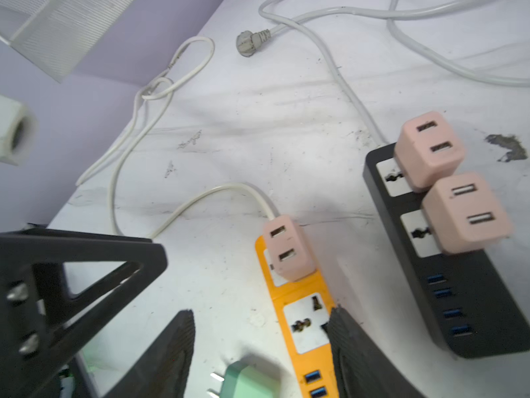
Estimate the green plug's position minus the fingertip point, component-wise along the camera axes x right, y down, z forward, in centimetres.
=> (-0.9, 9.7, 9.0)
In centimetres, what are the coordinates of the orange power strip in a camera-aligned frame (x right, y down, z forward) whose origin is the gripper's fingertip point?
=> (3.2, 3.3, 9.9)
